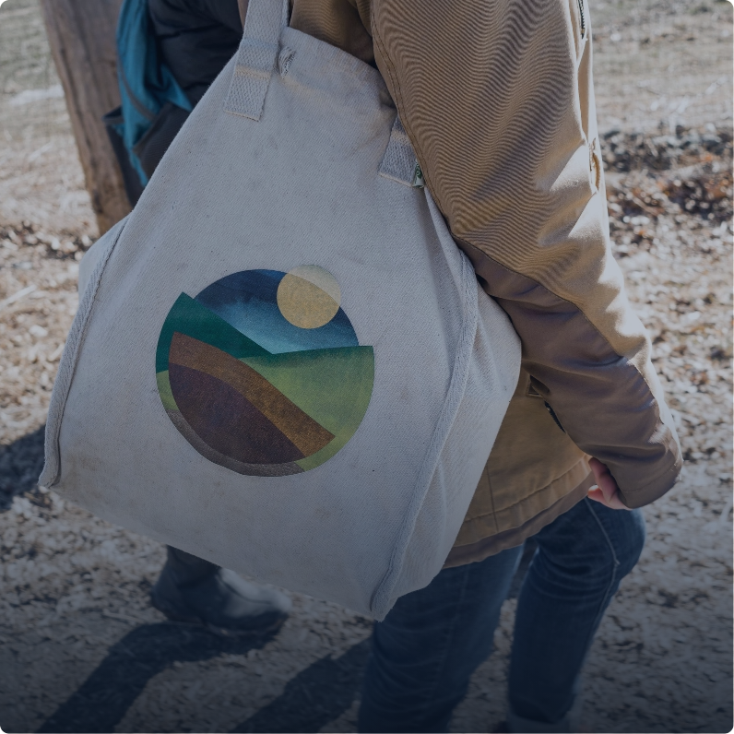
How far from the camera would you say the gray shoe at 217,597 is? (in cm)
177.7 centimetres
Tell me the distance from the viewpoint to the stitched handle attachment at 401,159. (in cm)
103.6 centimetres
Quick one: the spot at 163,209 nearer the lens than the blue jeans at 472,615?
yes
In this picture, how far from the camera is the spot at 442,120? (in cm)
98.3 centimetres
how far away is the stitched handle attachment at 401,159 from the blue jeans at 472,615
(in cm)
59.9 centimetres
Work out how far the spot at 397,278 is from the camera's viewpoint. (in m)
1.046 metres
